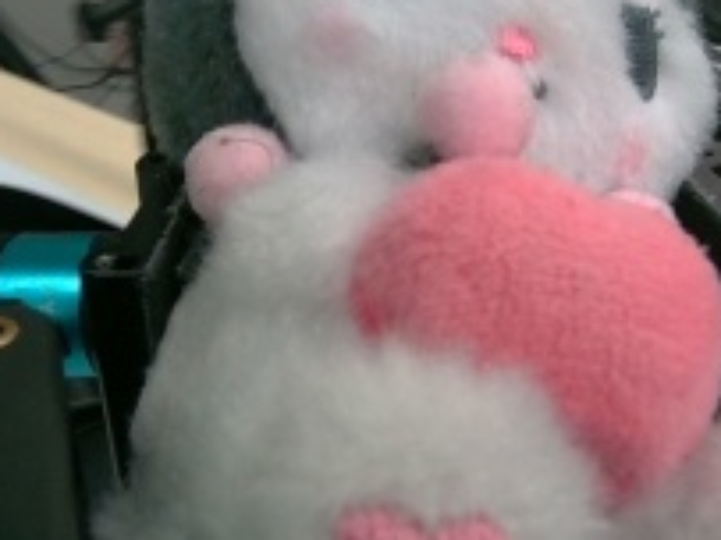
Give me the range from the camera to the surface at (x=303, y=353).
A) 258 mm
B) 32 mm
C) 129 mm
D) 64 mm
D) 64 mm
Give me the range from the camera to the plush toy at (x=445, y=325).
A) 61 mm
B) 139 mm
C) 41 mm
D) 92 mm
A) 61 mm
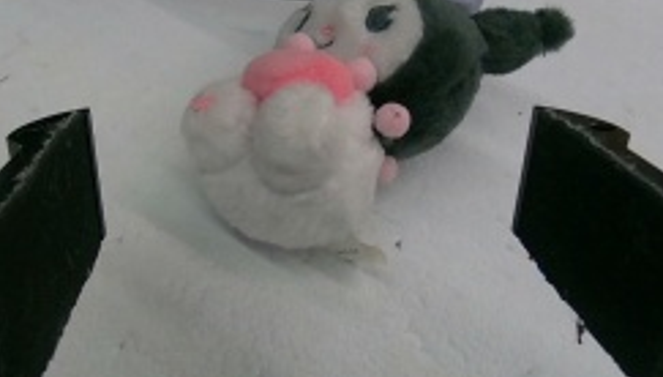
Give me the range from the camera to the plush toy at (x=339, y=118).
A) 148 mm
B) 316 mm
C) 675 mm
D) 1441 mm
A) 148 mm
Give me the range from the camera to the surface at (x=478, y=331).
A) 179 mm
B) 295 mm
C) 109 mm
A) 179 mm
